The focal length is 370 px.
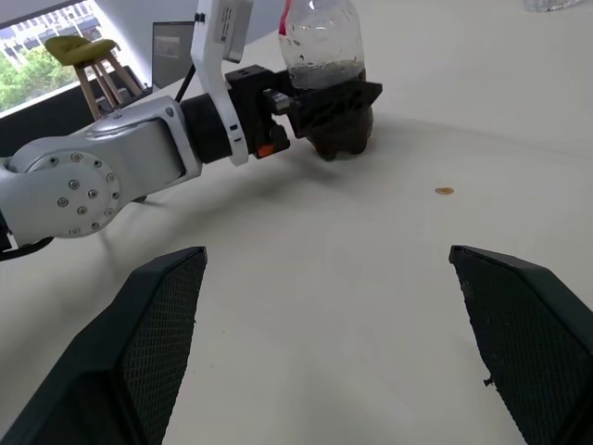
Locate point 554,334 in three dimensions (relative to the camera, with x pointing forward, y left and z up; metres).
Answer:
(0.064, -0.047, -0.020)

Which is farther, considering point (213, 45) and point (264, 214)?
point (264, 214)

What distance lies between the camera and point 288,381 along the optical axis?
0.174 metres

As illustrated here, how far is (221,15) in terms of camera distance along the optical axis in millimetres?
211

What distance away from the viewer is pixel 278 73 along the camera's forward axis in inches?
10.75

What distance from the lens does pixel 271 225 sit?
10.69 inches

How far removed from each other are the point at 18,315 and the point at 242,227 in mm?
183

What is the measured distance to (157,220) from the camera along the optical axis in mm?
323

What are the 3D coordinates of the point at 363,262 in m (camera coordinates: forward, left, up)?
(0.217, -0.044, -0.024)

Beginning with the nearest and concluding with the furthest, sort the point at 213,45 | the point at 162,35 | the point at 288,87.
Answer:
the point at 213,45
the point at 288,87
the point at 162,35

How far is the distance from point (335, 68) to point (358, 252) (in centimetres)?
13.8

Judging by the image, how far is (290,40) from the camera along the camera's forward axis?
0.266 m

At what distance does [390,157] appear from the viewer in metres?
0.290

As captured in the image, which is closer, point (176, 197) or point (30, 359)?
point (30, 359)

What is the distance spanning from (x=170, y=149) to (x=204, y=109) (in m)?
0.036

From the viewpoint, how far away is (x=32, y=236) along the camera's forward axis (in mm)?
224

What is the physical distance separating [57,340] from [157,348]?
22.6 centimetres

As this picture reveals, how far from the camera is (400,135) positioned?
308 mm

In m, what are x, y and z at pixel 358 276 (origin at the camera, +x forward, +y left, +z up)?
(0.211, -0.039, -0.031)

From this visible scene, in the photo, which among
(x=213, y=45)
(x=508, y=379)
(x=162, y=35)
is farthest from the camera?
(x=162, y=35)

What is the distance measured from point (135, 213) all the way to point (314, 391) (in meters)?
0.248

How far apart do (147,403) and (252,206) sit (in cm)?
23.6

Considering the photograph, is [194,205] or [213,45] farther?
[194,205]
